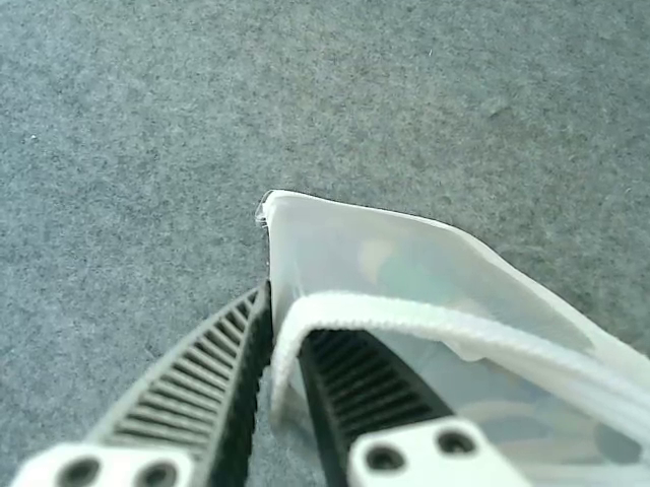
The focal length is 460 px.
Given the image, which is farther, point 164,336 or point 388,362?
point 164,336

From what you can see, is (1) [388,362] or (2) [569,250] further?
(2) [569,250]

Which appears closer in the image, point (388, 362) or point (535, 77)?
point (388, 362)

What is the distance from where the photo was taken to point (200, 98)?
0.281 metres

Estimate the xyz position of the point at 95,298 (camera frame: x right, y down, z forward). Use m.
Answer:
(-0.126, 0.028, 0.254)

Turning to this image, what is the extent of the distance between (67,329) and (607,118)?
1.133 ft

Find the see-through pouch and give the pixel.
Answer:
(407, 265)

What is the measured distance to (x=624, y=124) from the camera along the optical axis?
0.956 ft

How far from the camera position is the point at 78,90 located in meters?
0.277

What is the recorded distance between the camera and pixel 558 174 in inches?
11.13

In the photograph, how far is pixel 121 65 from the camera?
0.926 feet

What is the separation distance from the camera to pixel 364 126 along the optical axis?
28.3 centimetres

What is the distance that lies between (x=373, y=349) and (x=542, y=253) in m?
0.207

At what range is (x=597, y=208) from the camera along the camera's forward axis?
280 mm

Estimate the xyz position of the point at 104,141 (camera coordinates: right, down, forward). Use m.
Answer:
(-0.130, -0.062, 0.272)

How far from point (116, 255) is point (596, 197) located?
0.286 metres

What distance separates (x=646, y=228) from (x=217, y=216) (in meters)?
0.258

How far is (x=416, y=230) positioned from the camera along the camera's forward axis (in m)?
0.267
